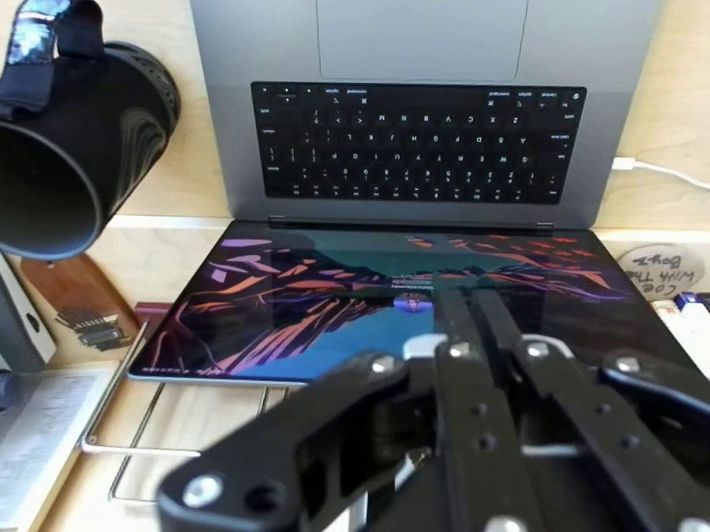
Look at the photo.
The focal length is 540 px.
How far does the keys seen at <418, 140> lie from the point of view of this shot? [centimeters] I'd estimate 48.0 cm.
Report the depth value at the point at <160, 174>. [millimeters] I'd estimate 531 mm.
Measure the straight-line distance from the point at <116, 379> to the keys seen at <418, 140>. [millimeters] 426 mm
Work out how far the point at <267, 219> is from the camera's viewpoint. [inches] It's roughly 21.4 in from the lens.
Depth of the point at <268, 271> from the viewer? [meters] About 0.461 m.
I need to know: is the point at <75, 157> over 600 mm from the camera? No
